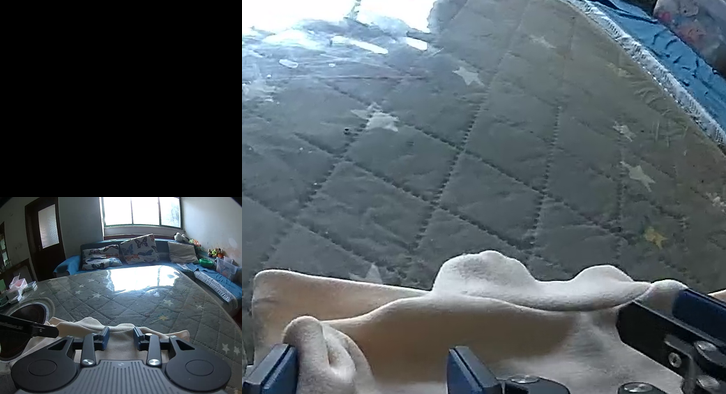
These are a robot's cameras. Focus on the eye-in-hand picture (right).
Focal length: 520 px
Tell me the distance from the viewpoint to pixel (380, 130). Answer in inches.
11.3 inches
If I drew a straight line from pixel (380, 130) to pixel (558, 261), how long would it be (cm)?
12.2 centimetres
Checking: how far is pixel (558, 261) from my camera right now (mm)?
271 millimetres
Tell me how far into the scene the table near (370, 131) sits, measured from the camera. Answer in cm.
28.4 centimetres
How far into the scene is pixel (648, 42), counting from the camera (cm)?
165.8 centimetres
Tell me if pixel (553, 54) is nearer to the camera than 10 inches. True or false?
false
